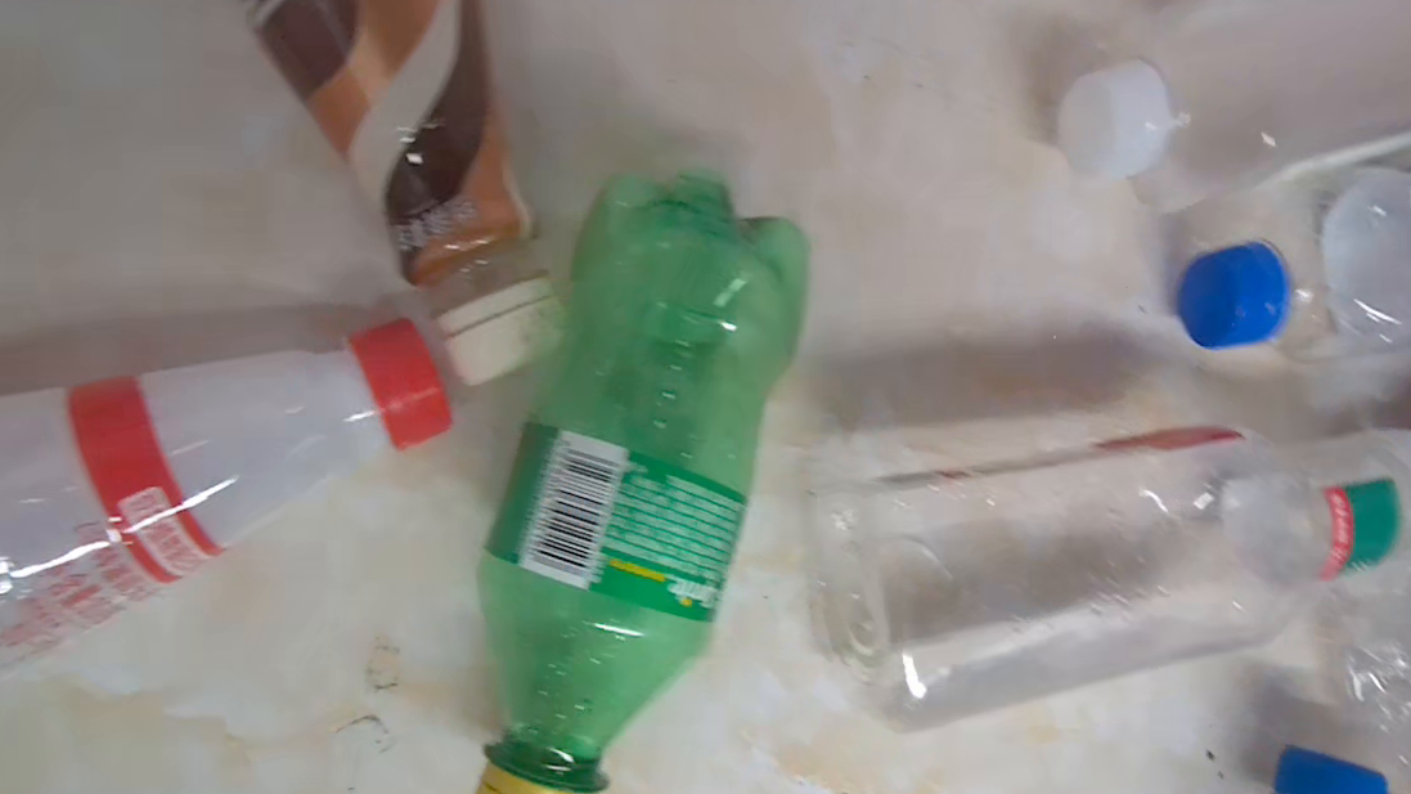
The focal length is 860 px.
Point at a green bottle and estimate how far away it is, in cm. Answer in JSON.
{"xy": [614, 538], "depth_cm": 20.9}
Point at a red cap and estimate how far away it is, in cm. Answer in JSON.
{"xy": [391, 350], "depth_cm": 21.8}
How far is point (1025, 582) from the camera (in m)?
0.22
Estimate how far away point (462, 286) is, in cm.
21.8
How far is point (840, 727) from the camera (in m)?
0.27
